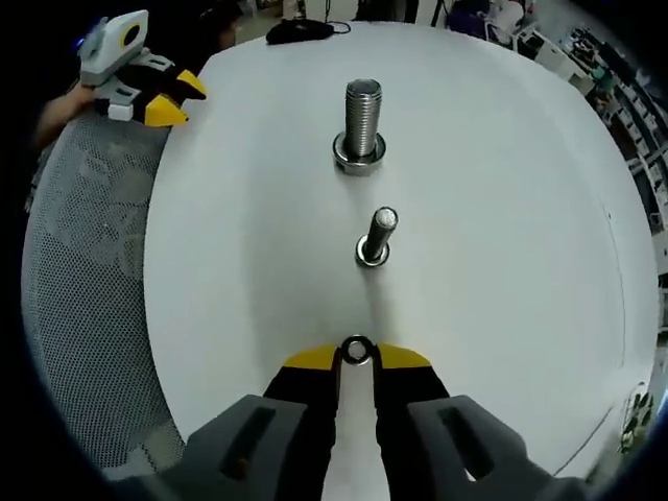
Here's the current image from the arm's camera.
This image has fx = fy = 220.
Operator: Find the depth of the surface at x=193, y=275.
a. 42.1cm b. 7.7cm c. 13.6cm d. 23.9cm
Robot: c.
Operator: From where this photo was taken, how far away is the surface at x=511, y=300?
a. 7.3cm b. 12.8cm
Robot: b.
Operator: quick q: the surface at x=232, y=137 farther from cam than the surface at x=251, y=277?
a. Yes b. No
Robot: a.
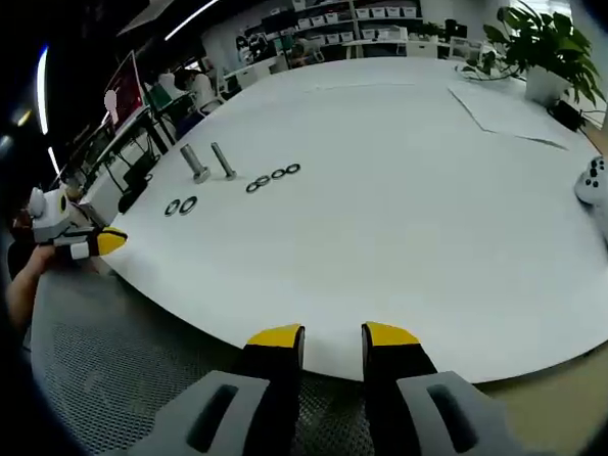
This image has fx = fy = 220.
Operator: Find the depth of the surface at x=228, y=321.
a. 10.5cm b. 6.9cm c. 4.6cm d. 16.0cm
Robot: d.
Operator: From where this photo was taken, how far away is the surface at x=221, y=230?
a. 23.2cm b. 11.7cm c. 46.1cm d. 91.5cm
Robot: a.
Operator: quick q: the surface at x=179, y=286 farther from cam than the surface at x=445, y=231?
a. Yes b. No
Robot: a.
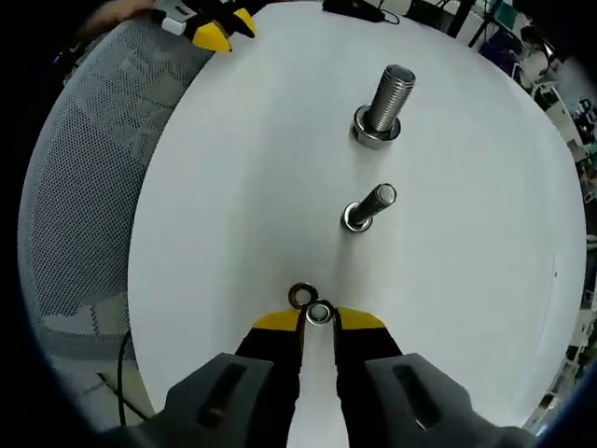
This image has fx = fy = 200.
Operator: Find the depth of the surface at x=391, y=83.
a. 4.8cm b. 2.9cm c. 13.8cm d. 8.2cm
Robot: d.
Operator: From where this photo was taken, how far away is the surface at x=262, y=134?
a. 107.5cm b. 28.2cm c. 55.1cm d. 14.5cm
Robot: d.
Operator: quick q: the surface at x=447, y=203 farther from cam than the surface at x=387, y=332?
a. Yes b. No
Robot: a.
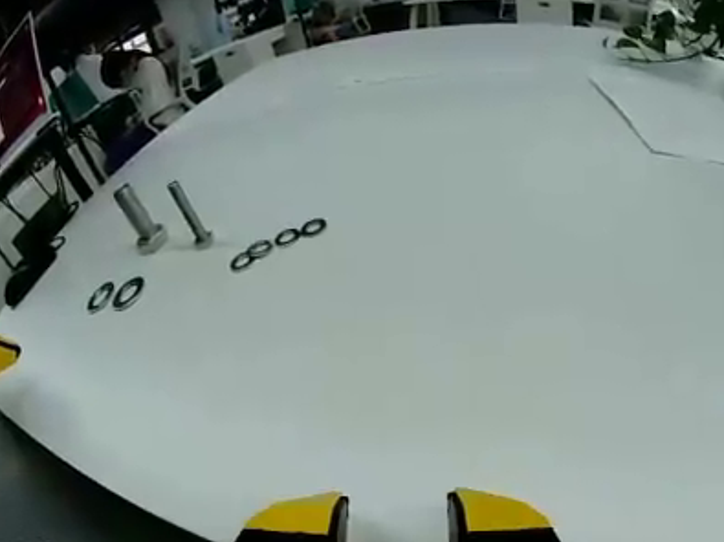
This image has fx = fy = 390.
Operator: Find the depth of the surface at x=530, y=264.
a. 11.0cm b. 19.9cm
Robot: b.
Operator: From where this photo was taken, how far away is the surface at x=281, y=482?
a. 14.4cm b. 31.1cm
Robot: a.
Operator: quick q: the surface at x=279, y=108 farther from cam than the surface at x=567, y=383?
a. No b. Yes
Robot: b.
